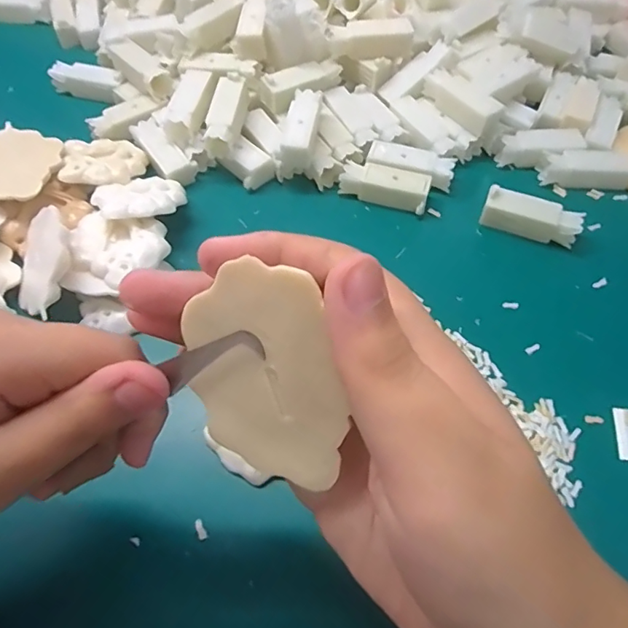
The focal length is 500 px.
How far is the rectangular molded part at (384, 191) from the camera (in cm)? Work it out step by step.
Opposite edges: (339, 175), (427, 196)
True size ≈ 6.3 cm
Size in the image = sqrt((427 - 339)^2 + (196 - 175)^2) = 90 px
Distance = focal length * true size / size in the image = 500 * 6.3 / 90 = 35.0 cm
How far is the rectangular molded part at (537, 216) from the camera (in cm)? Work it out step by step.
Opposite edges: (484, 202), (582, 231)
True size ≈ 6.7 cm
Size in the image = sqrt((582 - 484)^2 + (231 - 202)^2) = 102 px
Distance = focal length * true size / size in the image = 500 * 6.7 / 102 = 32.8 cm
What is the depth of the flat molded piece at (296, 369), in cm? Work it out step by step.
Opposite edges: (247, 255), (305, 489)
True size ≈ 7.0 cm
Size in the image = sqrt((305 - 247)^2 + (489 - 255)^2) = 241 px
Distance = focal length * true size / size in the image = 500 * 7.0 / 241 = 14.5 cm
